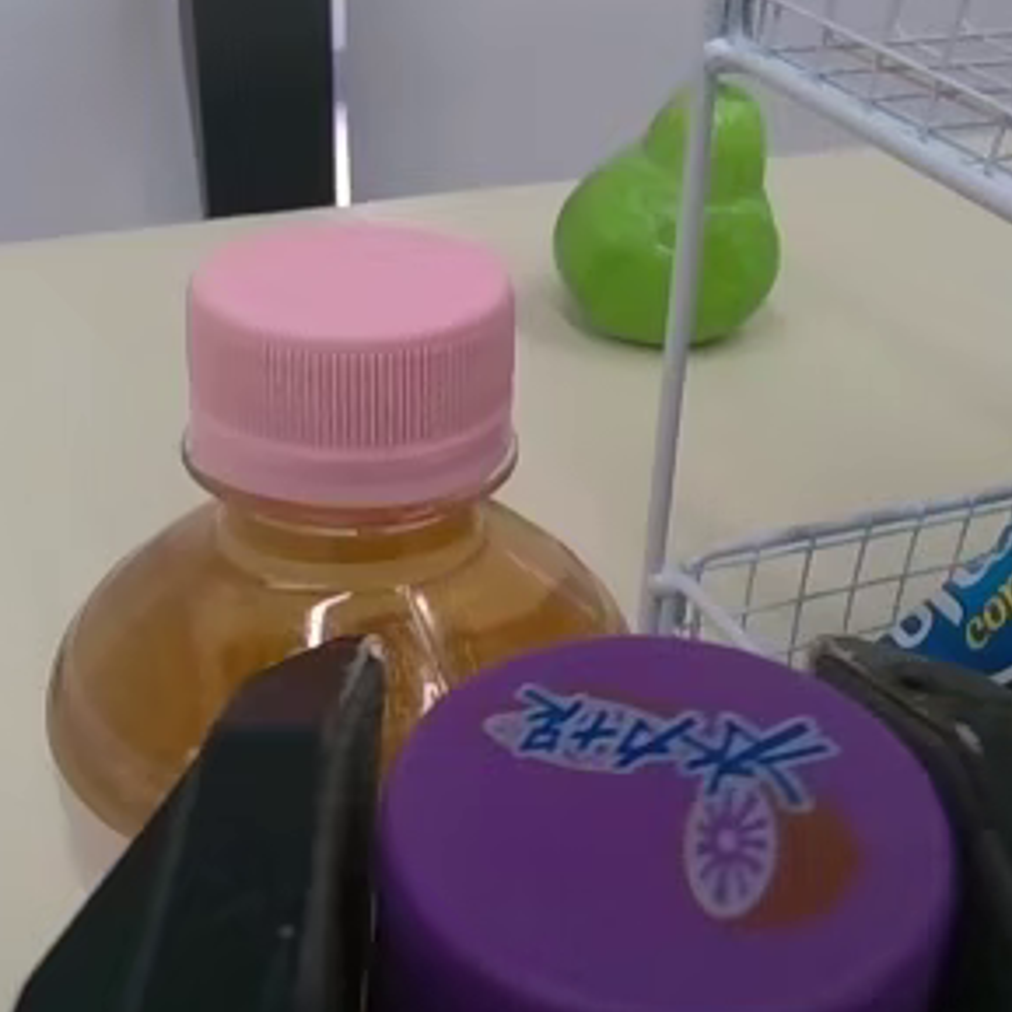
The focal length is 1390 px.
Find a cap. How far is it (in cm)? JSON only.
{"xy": [344, 341], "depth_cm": 10.3}
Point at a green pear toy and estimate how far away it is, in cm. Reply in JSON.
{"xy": [614, 225], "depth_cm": 44.5}
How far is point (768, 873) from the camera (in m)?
0.068
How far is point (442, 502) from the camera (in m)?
0.114
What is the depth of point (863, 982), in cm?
6.3
